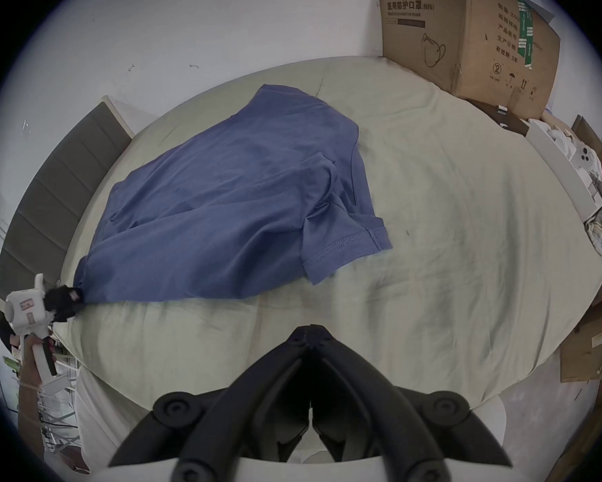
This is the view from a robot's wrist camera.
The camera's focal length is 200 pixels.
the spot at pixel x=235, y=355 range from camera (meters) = 0.154
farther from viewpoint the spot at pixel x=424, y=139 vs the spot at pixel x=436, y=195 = spot at pixel x=424, y=139
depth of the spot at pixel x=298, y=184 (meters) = 0.192
